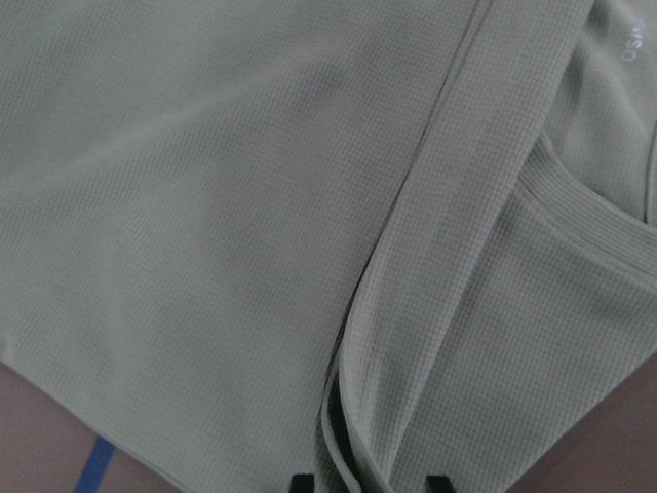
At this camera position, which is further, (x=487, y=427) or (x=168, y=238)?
(x=168, y=238)

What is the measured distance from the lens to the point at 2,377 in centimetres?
21.3

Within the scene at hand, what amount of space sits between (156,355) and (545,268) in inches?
6.50

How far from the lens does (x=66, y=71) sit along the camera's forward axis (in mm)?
227

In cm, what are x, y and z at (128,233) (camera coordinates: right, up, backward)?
(-9.0, 0.5, -21.2)

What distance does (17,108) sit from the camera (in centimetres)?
22.8

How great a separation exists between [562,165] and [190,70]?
0.553 feet

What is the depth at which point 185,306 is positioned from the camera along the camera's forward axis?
205 mm

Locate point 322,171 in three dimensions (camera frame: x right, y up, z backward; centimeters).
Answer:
(-0.3, 3.2, -20.5)

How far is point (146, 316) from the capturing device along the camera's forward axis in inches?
8.09

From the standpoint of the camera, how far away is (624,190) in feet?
0.619

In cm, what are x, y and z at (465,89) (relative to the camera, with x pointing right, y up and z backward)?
(5.7, 6.5, -19.9)

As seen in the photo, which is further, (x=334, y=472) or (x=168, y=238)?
(x=168, y=238)

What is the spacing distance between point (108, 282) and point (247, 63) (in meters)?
0.117

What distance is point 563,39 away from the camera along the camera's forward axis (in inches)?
7.62

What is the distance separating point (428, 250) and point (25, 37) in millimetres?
220

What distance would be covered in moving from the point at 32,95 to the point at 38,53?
21mm

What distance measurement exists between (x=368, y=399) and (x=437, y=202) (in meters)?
0.084

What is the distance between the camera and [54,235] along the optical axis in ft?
0.707

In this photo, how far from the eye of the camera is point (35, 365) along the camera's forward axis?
208 mm
